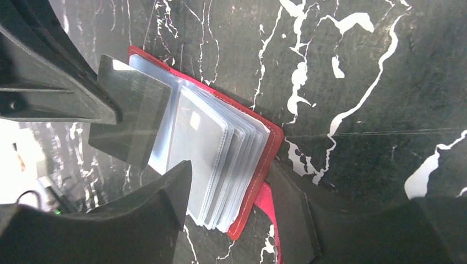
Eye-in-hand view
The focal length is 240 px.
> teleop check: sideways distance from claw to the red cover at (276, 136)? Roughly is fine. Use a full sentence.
Laterally, the red cover at (276, 136) lies away from the gripper tips by 0.03 meters to the right.
